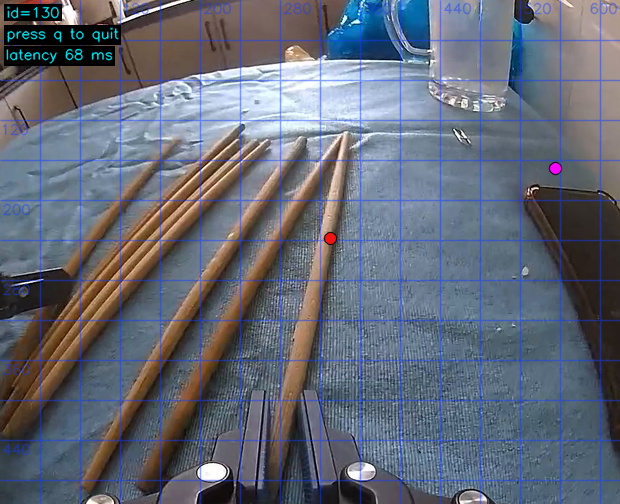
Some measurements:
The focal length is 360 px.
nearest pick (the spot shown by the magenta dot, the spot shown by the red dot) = the spot shown by the red dot
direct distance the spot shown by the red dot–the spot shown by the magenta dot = 19 cm
